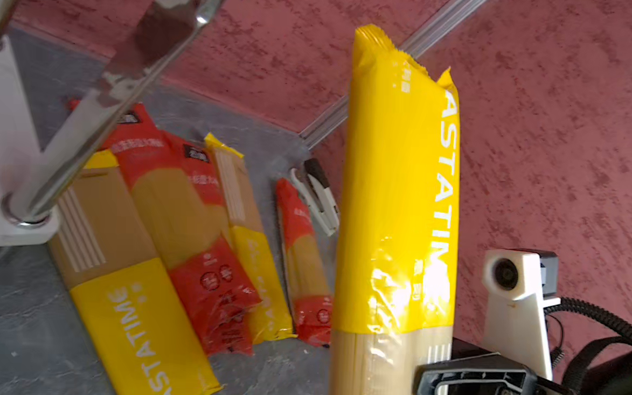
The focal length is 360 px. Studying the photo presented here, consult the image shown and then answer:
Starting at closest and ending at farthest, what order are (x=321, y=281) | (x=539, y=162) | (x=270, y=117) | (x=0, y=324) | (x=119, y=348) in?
(x=0, y=324) → (x=119, y=348) → (x=321, y=281) → (x=539, y=162) → (x=270, y=117)

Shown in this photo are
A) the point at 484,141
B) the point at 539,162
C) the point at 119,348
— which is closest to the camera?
the point at 119,348

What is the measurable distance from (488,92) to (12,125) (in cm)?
74.3

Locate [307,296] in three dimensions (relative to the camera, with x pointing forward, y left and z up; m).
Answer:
(0.564, 0.012, -0.146)

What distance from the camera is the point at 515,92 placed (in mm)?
707

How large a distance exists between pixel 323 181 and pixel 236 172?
0.220m

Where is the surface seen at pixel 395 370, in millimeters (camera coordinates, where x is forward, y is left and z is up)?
(187, -43, -87)

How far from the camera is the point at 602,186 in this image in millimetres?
614

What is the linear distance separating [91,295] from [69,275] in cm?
2.5

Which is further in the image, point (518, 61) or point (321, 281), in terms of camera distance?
point (518, 61)

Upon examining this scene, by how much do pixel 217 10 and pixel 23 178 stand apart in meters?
0.219

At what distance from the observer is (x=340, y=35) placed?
715 mm

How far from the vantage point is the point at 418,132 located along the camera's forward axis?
0.657 ft

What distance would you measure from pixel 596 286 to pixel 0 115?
32.69 inches

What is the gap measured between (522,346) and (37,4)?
613mm

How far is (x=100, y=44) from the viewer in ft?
1.779

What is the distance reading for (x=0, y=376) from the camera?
0.276 m

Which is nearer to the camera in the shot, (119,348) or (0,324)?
(0,324)

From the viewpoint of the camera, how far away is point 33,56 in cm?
44.7

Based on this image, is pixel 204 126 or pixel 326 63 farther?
pixel 326 63

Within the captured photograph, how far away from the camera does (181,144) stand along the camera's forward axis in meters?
0.509

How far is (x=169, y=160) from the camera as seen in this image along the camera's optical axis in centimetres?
46.8

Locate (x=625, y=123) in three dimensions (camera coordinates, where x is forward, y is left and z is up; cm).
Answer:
(60.5, -53.4, 11.9)
